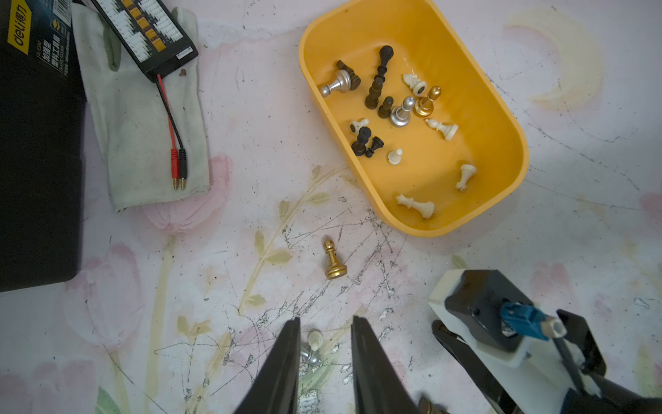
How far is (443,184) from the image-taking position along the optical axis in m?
0.283

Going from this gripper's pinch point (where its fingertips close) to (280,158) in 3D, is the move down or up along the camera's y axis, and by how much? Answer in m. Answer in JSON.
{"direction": "up", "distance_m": 0.099}

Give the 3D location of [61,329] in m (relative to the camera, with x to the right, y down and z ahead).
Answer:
(-0.283, 0.128, 0.247)

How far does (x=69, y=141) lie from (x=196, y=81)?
0.490 feet

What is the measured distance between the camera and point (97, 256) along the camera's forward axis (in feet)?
0.856

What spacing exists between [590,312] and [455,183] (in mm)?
201

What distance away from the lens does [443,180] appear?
0.933 feet

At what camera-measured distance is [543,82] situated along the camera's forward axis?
315 millimetres

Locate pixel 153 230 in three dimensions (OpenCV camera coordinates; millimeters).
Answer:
(-200, 32, 268)

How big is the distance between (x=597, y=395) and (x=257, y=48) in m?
0.426

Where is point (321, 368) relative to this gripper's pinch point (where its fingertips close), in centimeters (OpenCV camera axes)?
(-0.6, 11.7, 15.2)

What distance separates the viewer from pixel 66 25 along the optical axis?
0.267 metres

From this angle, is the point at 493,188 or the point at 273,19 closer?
the point at 493,188

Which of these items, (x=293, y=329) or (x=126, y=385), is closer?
(x=293, y=329)

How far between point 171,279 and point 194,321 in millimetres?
50

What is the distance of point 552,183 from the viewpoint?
29.1 cm

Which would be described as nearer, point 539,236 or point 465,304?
point 465,304

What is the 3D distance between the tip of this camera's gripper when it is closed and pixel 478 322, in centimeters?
9.1

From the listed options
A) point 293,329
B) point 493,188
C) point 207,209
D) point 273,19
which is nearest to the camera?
point 293,329

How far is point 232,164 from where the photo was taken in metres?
0.284

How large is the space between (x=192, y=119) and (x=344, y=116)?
7.34 inches

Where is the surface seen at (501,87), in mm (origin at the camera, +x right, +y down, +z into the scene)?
(236, -143, 312)

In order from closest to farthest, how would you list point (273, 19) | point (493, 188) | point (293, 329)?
point (293, 329)
point (493, 188)
point (273, 19)

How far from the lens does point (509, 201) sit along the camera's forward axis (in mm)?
285

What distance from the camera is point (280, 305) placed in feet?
0.844

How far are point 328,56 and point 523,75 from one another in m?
0.269

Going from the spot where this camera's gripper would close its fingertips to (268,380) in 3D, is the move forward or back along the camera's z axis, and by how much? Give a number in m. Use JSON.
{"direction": "back", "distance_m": 0.031}
